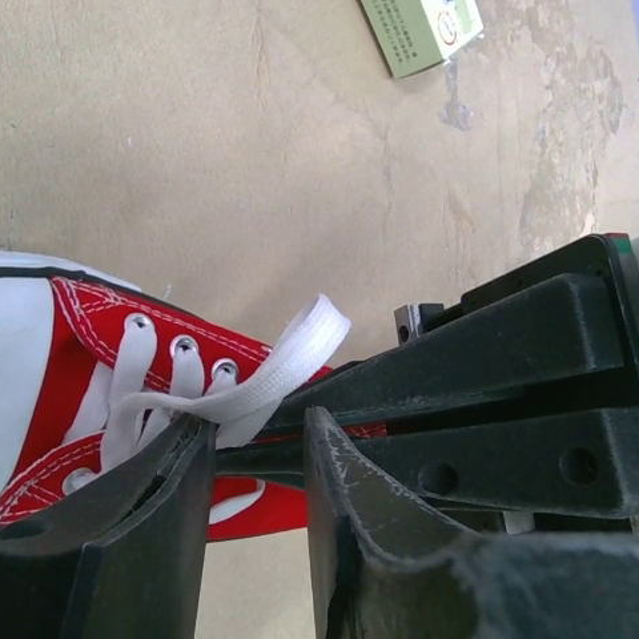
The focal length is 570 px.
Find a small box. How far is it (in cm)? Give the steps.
Position in the image: (418, 29)
Opposite edges: (377, 38), (474, 38)
Apparent size = 474 - 377 = 97 px
Physical size ≈ 5.3 cm
Depth = focal length * physical size / apparent size = 570 * 5.3 / 97 = 31.1 cm
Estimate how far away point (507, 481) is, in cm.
12.8
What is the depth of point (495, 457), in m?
0.13
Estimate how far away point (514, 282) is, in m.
0.15
